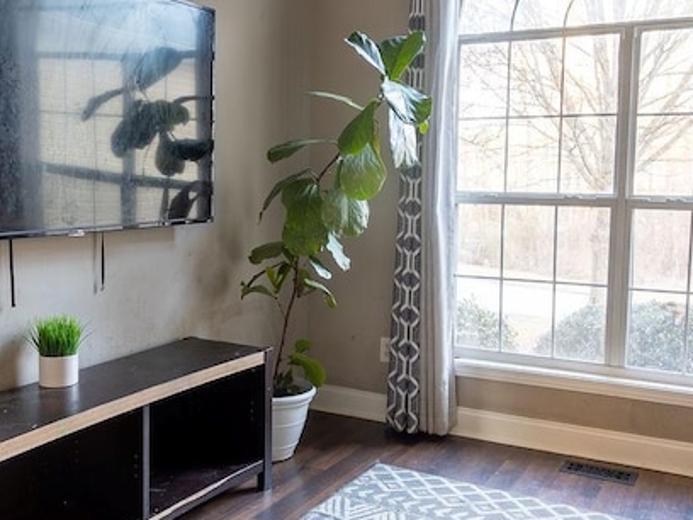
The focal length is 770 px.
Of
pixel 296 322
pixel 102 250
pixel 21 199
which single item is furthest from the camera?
pixel 296 322

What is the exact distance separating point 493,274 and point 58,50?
220 centimetres

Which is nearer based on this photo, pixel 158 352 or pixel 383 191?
pixel 158 352

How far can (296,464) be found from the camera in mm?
3294

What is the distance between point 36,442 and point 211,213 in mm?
1328

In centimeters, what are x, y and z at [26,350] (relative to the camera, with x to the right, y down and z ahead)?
(-104, 30, 247)

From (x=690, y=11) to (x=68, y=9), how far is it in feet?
8.11

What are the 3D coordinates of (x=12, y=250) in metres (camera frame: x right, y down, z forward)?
(-1.06, -0.03, 2.40)

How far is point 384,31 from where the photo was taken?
373cm

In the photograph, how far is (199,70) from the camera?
2967 millimetres

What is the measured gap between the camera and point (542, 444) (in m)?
3.56

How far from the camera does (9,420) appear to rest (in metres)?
2.08

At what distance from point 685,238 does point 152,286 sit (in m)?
2.22

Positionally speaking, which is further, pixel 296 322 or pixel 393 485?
pixel 296 322

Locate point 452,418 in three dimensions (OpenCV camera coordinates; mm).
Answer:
(498, 747, 3698)

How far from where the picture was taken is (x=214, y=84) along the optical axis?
3.16m

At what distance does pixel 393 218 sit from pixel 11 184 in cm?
198

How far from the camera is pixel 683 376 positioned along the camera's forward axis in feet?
11.0

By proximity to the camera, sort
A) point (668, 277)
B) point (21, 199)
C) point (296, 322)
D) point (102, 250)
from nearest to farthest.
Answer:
point (21, 199), point (102, 250), point (668, 277), point (296, 322)

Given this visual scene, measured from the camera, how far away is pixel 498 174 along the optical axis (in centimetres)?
363

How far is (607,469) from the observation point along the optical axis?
3.33m

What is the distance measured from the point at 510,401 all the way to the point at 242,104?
1845 mm

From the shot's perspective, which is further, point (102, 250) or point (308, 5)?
point (308, 5)
